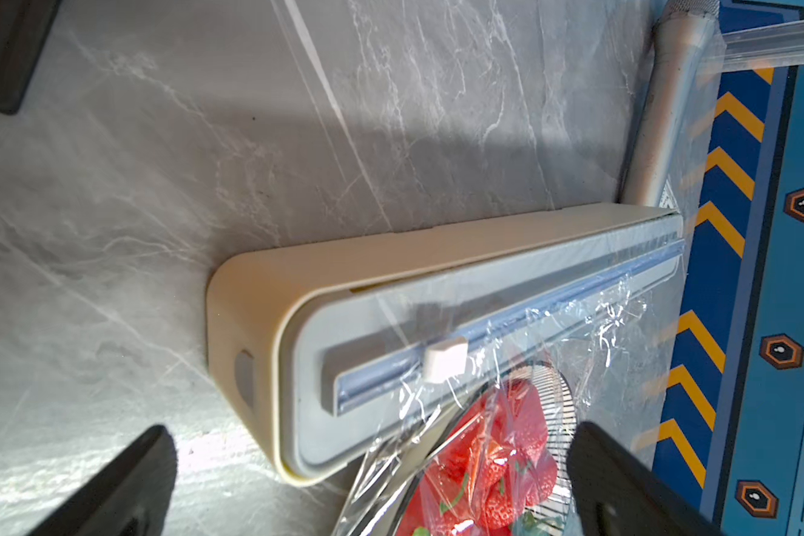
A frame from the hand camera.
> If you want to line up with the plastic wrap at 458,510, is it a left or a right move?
Right
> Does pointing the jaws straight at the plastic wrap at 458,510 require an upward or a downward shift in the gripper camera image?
Down
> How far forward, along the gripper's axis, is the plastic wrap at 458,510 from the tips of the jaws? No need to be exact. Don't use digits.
Six centimetres
